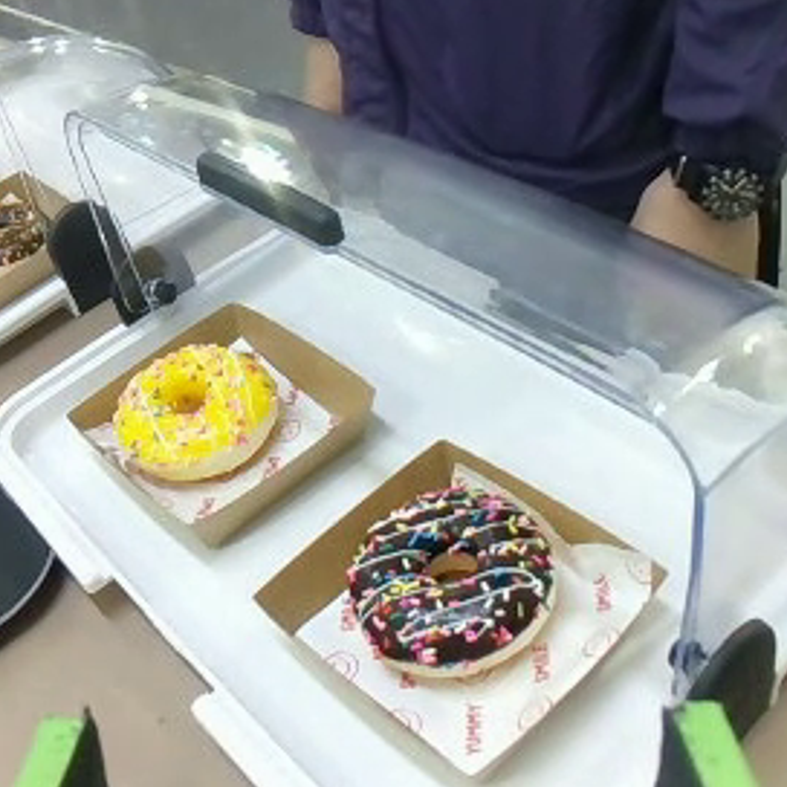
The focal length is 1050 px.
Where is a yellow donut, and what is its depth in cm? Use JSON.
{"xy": [195, 418], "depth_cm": 56.4}
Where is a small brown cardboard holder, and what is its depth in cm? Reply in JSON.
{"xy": [212, 510], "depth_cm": 53.0}
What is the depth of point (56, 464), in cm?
63.4
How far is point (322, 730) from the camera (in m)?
0.460
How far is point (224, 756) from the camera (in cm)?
47.1
